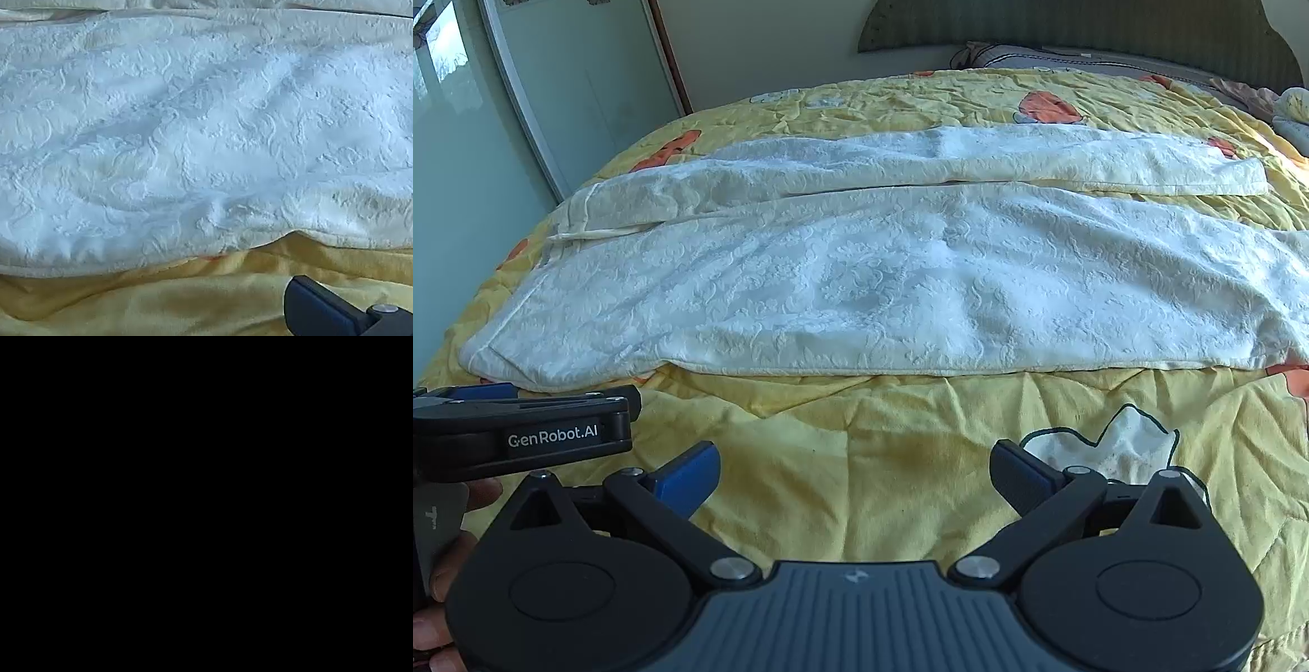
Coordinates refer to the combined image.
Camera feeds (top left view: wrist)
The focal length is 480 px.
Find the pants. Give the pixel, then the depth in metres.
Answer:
[179,120], 0.233 metres

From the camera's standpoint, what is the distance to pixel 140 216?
0.618 ft

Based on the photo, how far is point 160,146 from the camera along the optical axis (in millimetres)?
218

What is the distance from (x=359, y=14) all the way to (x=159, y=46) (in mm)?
139

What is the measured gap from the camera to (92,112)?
23.6 centimetres

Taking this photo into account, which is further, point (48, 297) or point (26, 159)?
point (26, 159)

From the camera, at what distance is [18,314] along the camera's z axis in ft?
0.532

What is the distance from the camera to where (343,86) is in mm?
259

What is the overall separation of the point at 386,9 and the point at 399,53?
3.8 cm

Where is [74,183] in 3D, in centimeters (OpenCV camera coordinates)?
(-5.6, 0.7, 19.8)

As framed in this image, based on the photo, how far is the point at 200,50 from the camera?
27.7cm

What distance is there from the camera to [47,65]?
26.0cm

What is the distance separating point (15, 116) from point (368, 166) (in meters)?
0.177

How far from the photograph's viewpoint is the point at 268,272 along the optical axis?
0.178 meters

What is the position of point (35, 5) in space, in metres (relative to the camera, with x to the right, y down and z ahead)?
(-0.113, -0.110, 0.296)

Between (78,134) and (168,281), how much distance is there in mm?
92

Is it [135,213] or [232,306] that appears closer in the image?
[232,306]

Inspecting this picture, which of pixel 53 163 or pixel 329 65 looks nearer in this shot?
pixel 53 163
